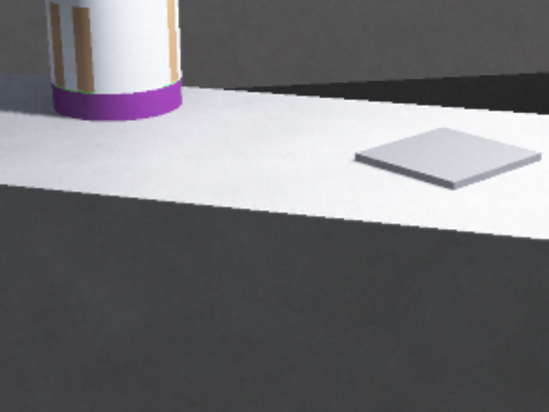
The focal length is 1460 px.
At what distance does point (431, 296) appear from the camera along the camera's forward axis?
2.051 feet

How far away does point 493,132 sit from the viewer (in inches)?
29.41

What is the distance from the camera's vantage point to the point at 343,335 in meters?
0.65

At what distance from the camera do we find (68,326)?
0.69 m

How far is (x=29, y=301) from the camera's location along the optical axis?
27.46 inches

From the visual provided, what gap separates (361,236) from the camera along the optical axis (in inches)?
24.70

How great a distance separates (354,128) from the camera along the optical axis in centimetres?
75.8

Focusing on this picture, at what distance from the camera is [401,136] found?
0.74 meters

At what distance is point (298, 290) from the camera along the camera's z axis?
647 mm
